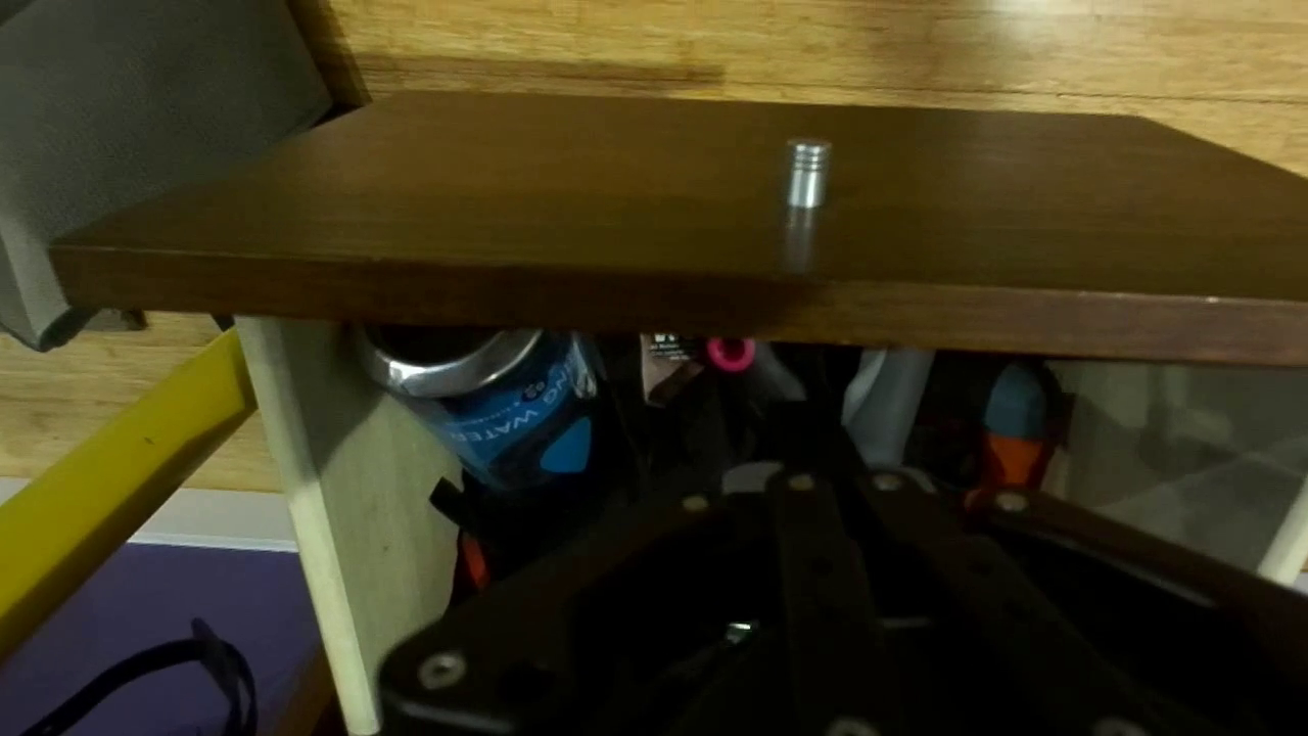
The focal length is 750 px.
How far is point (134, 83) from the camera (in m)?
0.604
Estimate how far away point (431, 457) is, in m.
0.314
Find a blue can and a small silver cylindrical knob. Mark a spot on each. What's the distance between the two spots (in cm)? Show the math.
Blue can: pixel (497, 386), depth ≈ 24.3 cm
Small silver cylindrical knob: pixel (810, 151), depth ≈ 20.8 cm
Offset across the image ≈ 11.5 cm
Depth offset = 24.3 - 20.8 = 3.5 cm
Total distance = √(offset across the image² + depth offset²) = √(11.5² + 3.5²) = 12.0 cm
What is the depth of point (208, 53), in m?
0.632
